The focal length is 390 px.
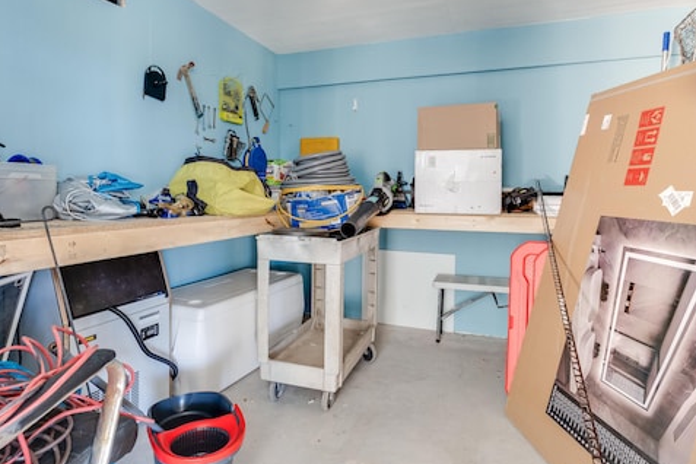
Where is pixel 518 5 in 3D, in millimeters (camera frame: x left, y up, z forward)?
(-1109, 1480, 2407)

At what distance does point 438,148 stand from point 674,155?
1.37 metres

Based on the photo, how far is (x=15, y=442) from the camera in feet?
2.73

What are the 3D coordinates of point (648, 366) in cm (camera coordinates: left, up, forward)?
(-93, -41, 124)

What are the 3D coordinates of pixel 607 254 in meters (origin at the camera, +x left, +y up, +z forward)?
(-0.99, -0.08, 1.49)

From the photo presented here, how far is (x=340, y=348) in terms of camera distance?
1939 millimetres

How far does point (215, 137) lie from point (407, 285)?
1.87m

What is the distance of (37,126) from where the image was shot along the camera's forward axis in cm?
159

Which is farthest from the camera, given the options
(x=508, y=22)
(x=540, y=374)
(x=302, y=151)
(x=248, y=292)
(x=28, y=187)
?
(x=302, y=151)

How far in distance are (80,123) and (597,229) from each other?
232cm

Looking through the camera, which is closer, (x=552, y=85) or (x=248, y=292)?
(x=248, y=292)

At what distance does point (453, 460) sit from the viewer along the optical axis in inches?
64.4

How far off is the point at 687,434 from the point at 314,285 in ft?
6.82

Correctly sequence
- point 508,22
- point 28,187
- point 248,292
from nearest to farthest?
point 28,187, point 248,292, point 508,22

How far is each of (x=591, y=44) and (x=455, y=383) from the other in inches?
95.7

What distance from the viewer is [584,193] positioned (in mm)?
1710

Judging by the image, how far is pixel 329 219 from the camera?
206cm

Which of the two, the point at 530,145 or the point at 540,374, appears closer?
the point at 540,374

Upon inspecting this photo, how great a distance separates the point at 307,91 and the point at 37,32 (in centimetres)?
203

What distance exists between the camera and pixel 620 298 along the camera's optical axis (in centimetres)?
140

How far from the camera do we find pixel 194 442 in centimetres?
131

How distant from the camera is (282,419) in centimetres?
190

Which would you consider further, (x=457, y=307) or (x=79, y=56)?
(x=457, y=307)
